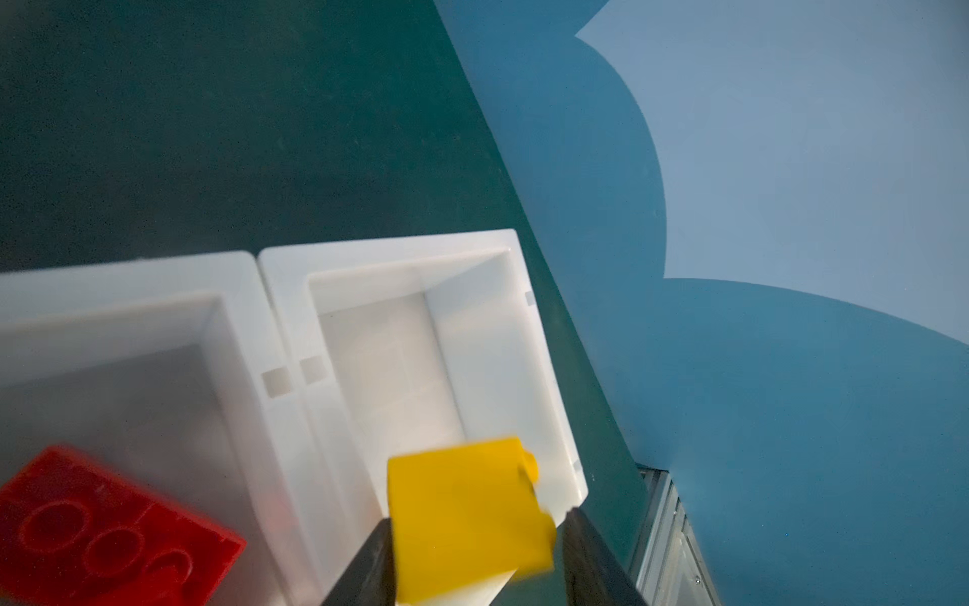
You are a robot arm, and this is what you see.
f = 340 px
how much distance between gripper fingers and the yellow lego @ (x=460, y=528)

1.0 centimetres

